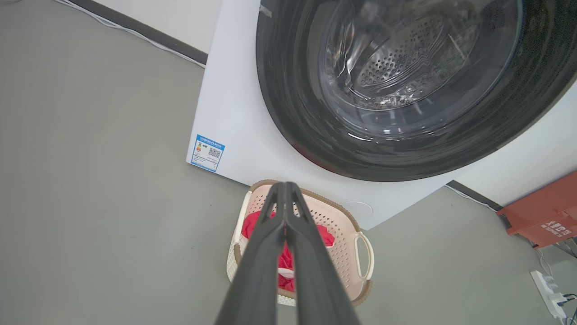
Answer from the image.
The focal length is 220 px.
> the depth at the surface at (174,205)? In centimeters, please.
Roughly 53.3 cm from the viewpoint.
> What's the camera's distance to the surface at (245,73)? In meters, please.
Close to 0.400 m.
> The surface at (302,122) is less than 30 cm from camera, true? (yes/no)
No
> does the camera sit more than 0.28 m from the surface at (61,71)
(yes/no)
Yes
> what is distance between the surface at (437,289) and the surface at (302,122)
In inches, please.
That's roughly 29.4 in.
